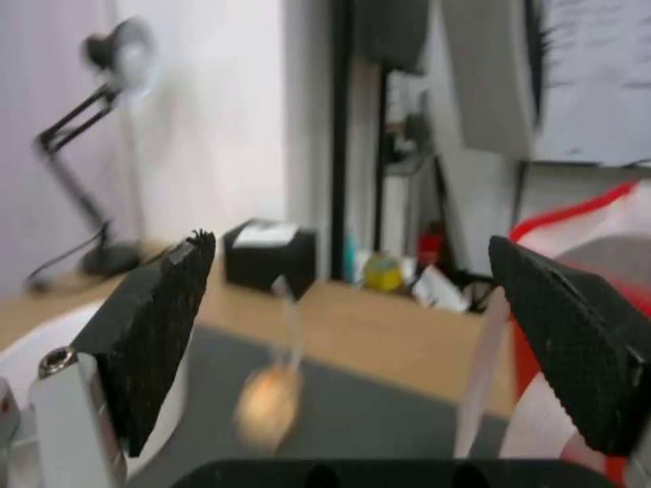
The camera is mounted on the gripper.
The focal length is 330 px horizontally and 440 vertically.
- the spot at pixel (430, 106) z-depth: 266 centimeters.
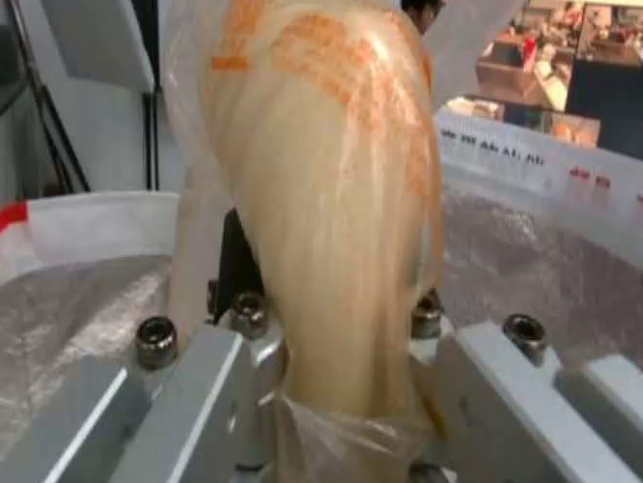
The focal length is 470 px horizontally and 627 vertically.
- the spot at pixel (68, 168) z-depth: 257 centimeters.
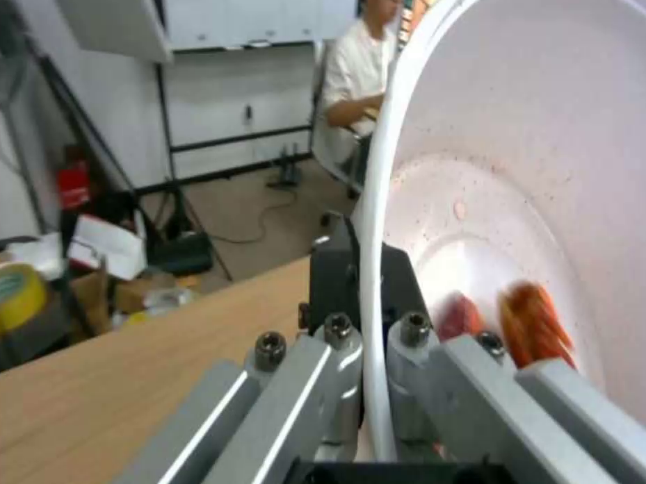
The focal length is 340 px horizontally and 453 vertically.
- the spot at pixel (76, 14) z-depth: 130 centimeters.
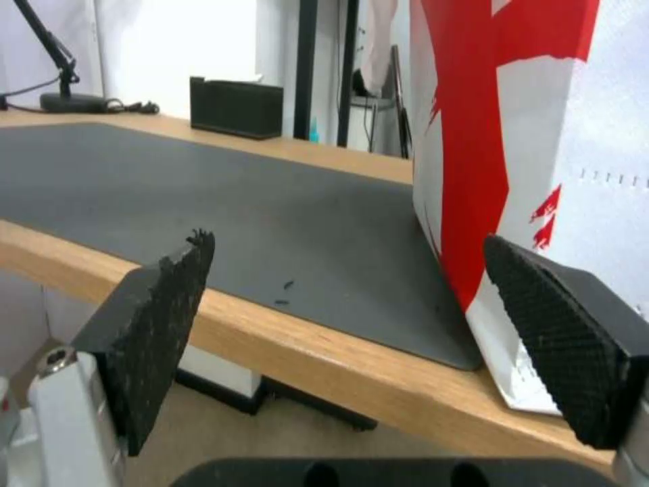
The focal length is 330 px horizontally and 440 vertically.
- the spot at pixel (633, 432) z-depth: 8 centimeters.
